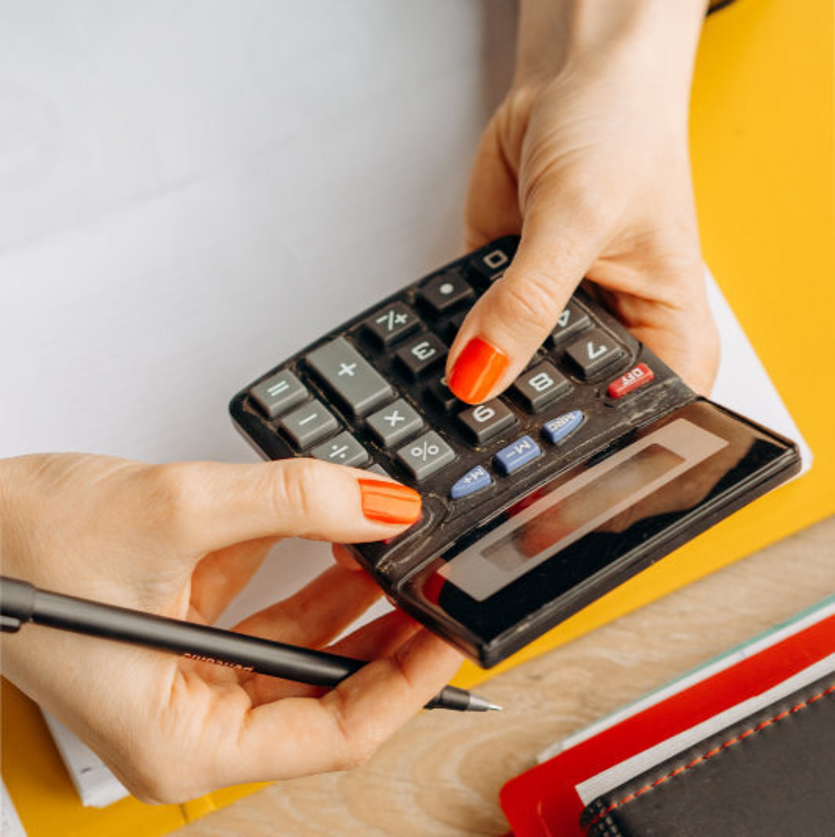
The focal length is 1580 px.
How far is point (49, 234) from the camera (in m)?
0.508
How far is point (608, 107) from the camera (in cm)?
45.0
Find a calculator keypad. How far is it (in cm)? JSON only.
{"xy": [423, 406], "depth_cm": 40.4}
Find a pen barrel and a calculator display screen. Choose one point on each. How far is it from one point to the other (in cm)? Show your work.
Pen barrel: pixel (193, 641), depth ≈ 35.4 cm
Calculator display screen: pixel (591, 527), depth ≈ 36.6 cm
Gap across the image ≈ 9.4 cm
Depth gap = 36.6 - 35.4 = 1.2 cm
Distance = √(gap across the image² + depth gap²) = √(9.4² + 1.2²) = 9.5 cm
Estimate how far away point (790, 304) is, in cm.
47.4
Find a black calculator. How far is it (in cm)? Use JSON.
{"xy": [513, 458], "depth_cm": 38.8}
